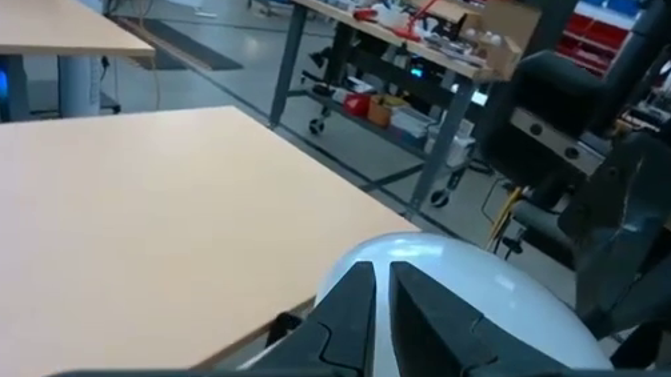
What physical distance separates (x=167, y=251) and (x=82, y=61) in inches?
62.29

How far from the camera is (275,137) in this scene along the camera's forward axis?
1.216 m

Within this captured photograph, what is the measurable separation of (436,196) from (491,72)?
0.867 m

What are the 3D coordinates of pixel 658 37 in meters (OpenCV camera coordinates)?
(0.508, -0.237, 0.672)

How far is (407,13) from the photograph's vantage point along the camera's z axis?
2.265 m

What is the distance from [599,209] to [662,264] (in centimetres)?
3.4

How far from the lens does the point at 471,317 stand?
0.072m

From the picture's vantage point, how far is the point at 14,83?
148.5cm

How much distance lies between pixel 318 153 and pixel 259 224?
1997mm

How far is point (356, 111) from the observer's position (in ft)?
8.768

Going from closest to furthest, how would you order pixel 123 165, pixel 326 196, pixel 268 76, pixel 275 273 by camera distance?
1. pixel 275 273
2. pixel 123 165
3. pixel 326 196
4. pixel 268 76

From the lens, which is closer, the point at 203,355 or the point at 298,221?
the point at 203,355

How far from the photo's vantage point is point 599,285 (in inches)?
5.04

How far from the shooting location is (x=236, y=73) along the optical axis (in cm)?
356.3

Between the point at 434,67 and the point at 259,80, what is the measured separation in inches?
63.54

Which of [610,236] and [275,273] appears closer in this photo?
[610,236]

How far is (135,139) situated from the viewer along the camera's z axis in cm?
99.3

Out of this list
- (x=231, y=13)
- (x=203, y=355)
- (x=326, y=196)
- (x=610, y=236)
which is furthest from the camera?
(x=231, y=13)

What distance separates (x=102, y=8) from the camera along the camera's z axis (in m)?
1.781

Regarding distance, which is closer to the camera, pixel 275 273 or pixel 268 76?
pixel 275 273

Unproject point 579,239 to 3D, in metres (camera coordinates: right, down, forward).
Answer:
(0.097, 0.020, 0.168)

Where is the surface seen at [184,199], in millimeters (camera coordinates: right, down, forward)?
(-296, 22, 853)

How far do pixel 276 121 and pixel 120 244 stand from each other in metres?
2.218
